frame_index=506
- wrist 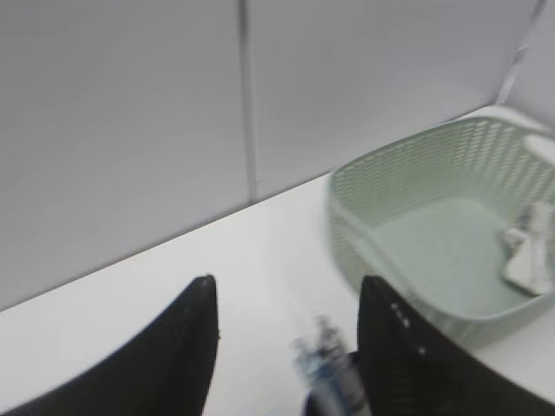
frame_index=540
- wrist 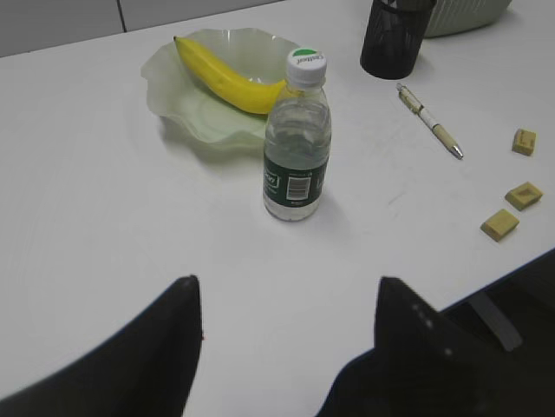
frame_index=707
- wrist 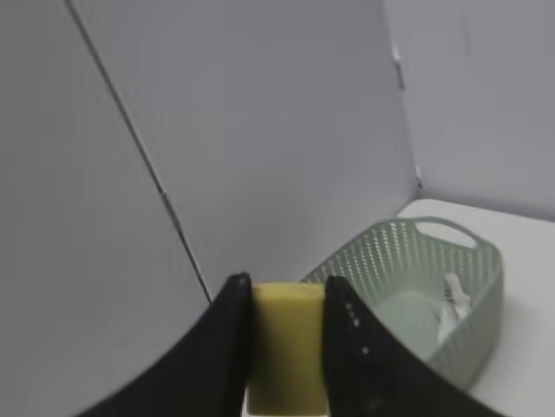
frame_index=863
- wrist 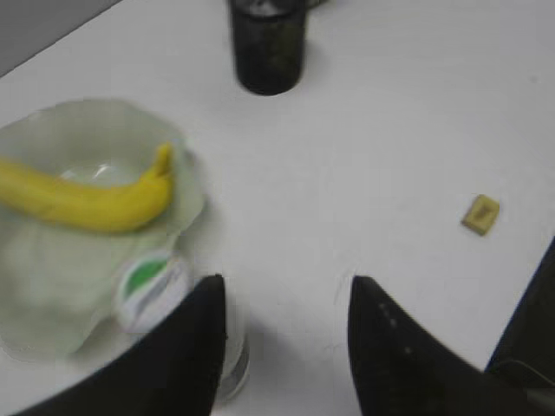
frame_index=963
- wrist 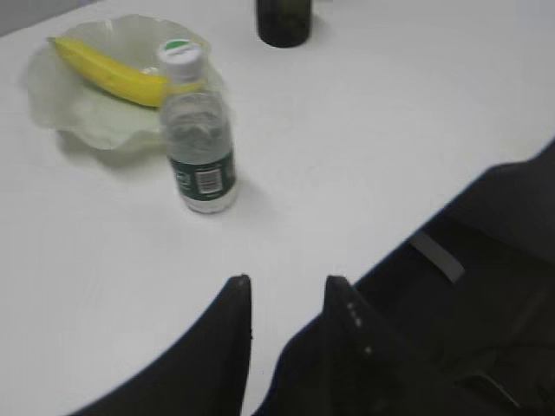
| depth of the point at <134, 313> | 367 millimetres |
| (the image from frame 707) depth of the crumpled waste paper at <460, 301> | 447 millimetres |
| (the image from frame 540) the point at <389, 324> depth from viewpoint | 105 millimetres |
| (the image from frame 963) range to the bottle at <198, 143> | 350 millimetres |
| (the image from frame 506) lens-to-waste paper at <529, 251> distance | 368 millimetres |
